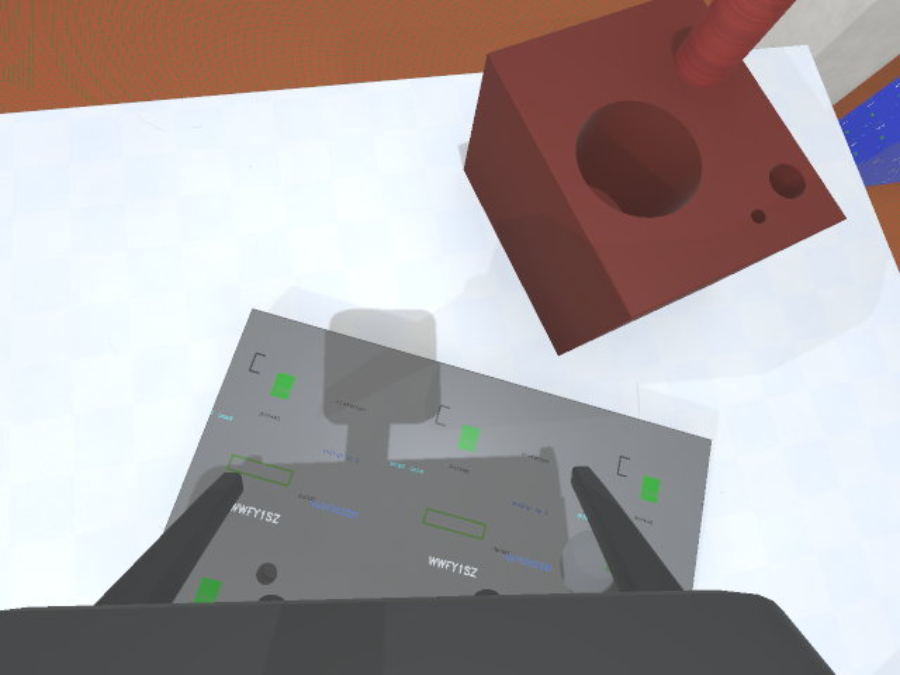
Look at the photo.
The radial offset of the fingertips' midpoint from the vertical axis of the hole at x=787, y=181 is 147 mm.
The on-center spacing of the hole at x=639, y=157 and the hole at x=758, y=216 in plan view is 40 mm.
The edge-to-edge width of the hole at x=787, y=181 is 12 mm.
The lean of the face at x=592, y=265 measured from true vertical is 0 deg.
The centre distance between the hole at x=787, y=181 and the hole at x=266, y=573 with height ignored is 204 mm.
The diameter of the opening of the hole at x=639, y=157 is 40 mm.
